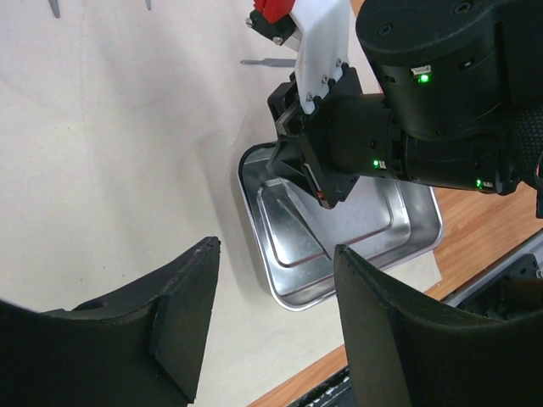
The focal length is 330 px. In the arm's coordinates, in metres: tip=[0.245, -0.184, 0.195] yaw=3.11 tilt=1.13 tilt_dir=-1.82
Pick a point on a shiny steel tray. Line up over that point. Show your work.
Shiny steel tray: pixel (389, 220)
Spot straight below the gripper: (196, 261)
Error right in the picture ≈ 0.238 m
Error up in the picture ≈ 0.062 m
Picture right, in the arm's axes = (cos(yaw), sin(yaw)) = (cos(3.11), sin(3.11)) = (-1.000, 0.032)
Picture up, in the arm's axes = (-sin(yaw), cos(yaw)) = (-0.032, -1.000)
Move = error right × picture right + error up × picture up = 0.238 × (-1.000, 0.032) + 0.062 × (-0.032, -1.000) = (-0.240, -0.054) m
New position = tip + move = (0.245, -0.184) + (-0.240, -0.054) = (0.005, -0.238) m
Length of the move = √((-0.240)² + (-0.054)²) = 0.246 m
Lined up to begin with (within 0.02 m)? 0.246 ≥ 0.02, so no
